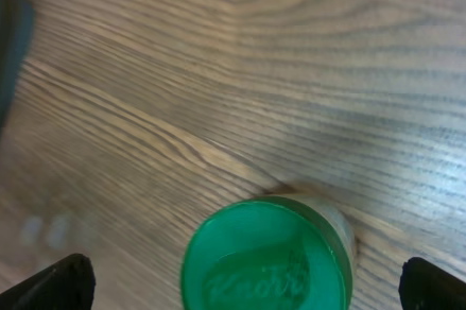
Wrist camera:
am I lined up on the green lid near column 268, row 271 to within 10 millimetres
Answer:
No.
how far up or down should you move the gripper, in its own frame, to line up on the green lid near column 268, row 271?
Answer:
Down 2.1 centimetres.
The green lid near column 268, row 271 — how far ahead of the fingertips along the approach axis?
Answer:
2.2 centimetres.
